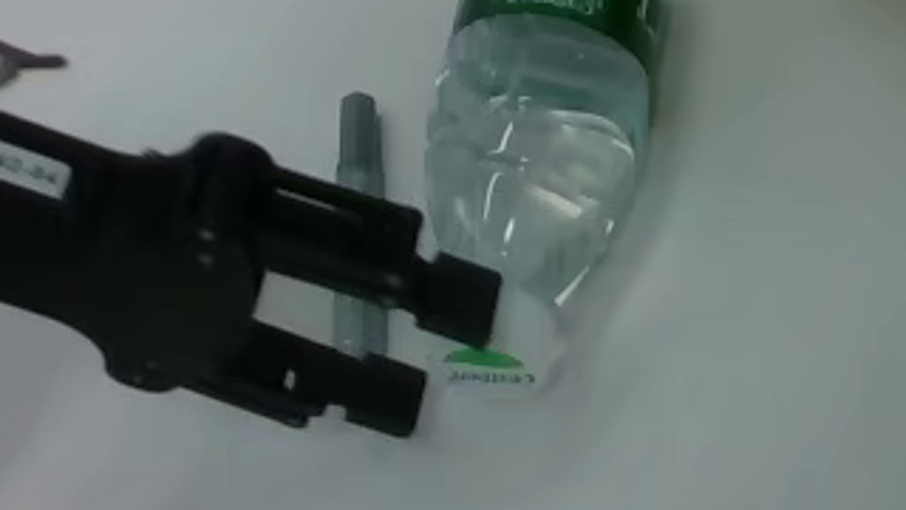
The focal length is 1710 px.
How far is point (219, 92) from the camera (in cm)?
62.1
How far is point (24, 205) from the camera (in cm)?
38.9
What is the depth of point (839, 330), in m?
0.432
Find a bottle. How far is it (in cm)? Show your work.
Pixel: (542, 111)
Edge pixels: (440, 84), (647, 129)
Apparent span = √((647 - 440)² + (129 - 84)²) = 212 px
Real span ≈ 5.9 cm
Distance from the camera = focal length × real span / apparent span = 1710 × 5.9 / 212 = 47.6 cm
